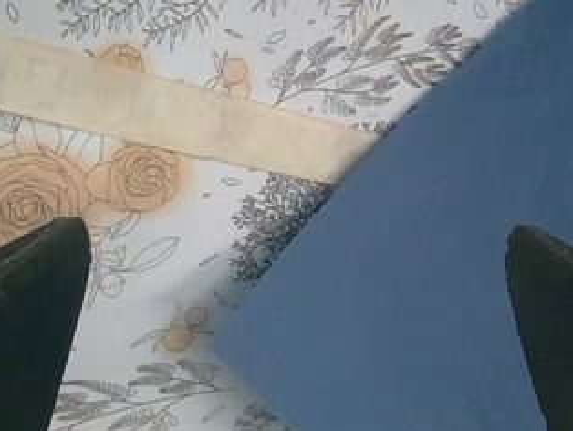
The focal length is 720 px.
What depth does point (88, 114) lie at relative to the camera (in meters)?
0.25

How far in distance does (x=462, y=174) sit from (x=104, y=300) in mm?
167

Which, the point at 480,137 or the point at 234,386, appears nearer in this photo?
the point at 234,386

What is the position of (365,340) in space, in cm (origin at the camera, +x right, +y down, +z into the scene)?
(3.3, 5.2, 30.4)

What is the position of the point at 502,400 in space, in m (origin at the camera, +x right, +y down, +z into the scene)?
(0.103, 0.087, 0.345)

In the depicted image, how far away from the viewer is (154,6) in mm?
250

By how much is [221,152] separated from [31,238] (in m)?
0.15

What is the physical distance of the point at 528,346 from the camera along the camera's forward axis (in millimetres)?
138

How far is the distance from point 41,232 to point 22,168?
122 mm

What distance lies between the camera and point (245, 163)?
11.08 inches

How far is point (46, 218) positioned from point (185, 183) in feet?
0.17

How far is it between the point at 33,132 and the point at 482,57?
0.20 meters

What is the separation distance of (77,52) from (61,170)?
0.136 ft

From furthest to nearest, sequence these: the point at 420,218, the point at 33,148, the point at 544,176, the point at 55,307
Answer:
the point at 544,176
the point at 420,218
the point at 33,148
the point at 55,307

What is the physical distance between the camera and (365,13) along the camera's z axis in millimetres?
289

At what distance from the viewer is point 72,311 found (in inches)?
5.68

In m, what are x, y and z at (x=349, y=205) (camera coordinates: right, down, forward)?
(0.026, -0.005, 0.298)

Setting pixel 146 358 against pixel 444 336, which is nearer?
pixel 146 358

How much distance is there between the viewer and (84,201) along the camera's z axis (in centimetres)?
25.7

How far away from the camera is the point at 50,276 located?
0.13 metres

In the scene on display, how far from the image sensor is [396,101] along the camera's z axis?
0.31 meters

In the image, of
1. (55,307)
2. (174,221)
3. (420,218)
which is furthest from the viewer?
(420,218)

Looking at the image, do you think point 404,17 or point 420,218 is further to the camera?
point 420,218
